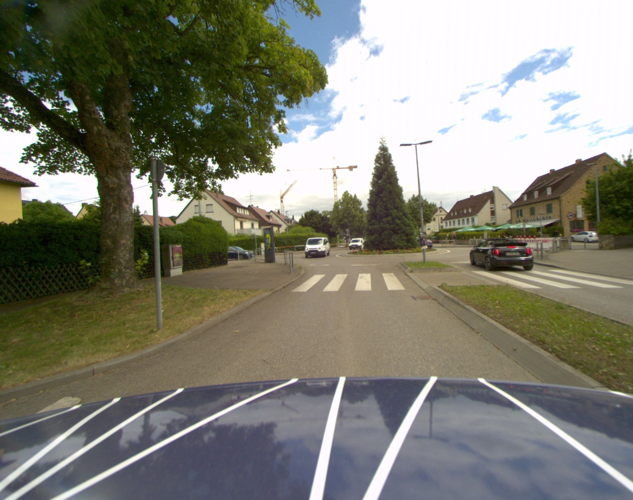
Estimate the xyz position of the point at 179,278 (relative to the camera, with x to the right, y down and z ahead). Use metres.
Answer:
(-6.07, 1.27, 12.95)

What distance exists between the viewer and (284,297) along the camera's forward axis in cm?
834

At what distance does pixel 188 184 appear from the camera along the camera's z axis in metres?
12.6

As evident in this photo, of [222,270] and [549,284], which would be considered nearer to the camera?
[549,284]

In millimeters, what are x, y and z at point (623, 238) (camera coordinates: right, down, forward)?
(20046, -703, 15673)

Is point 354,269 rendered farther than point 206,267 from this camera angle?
No

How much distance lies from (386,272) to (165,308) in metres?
8.94

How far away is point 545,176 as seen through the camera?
4531cm

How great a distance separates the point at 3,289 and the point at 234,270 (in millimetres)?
8936

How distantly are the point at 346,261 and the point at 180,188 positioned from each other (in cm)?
1202

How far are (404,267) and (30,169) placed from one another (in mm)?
14909

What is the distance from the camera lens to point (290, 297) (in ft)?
27.3

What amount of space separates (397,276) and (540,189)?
4713 cm

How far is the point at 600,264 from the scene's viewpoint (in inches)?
422

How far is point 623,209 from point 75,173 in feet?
98.5

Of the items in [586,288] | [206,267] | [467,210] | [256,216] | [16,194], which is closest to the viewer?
[586,288]

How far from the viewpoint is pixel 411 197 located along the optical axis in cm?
5314

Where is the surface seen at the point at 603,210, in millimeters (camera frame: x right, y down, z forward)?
(20246, -2750, 16990)

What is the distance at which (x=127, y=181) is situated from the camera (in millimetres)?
7588

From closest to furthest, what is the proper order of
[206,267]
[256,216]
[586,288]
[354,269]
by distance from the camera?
[586,288] → [354,269] → [206,267] → [256,216]

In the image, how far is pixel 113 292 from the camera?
689 cm

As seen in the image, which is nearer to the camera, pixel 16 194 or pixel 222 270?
pixel 222 270

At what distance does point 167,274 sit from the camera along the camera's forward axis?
12.6m
